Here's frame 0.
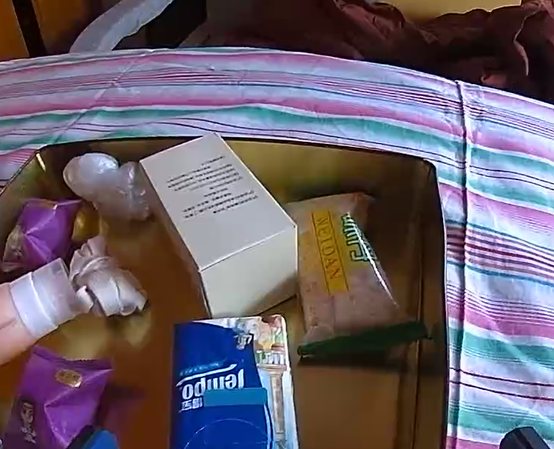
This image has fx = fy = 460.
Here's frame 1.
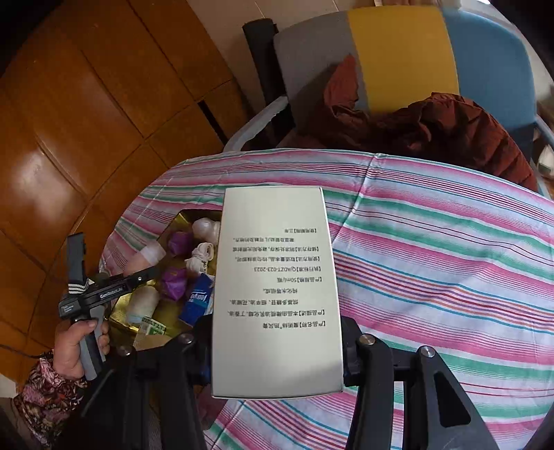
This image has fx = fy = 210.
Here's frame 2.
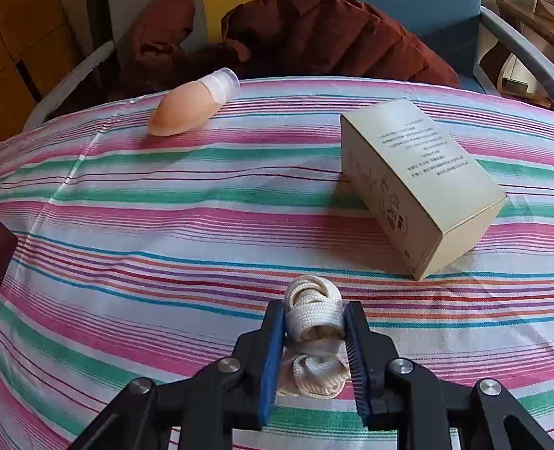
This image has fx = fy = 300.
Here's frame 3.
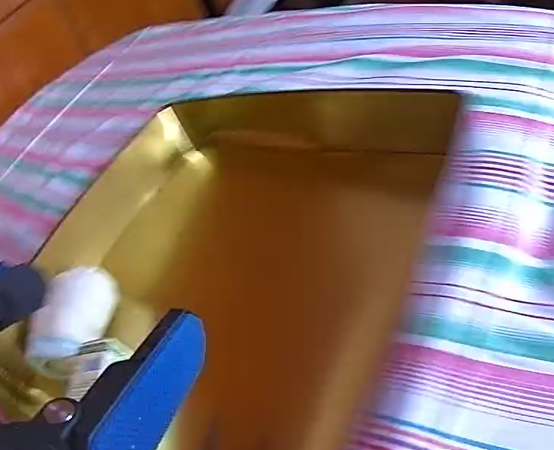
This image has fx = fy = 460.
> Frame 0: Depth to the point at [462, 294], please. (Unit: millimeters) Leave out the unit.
246
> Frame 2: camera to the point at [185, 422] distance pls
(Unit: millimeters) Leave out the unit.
57
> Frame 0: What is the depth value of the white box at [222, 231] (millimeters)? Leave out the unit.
207
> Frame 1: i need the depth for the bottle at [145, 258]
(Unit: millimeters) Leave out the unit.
284
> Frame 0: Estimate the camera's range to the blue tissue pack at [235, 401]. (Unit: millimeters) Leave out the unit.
174
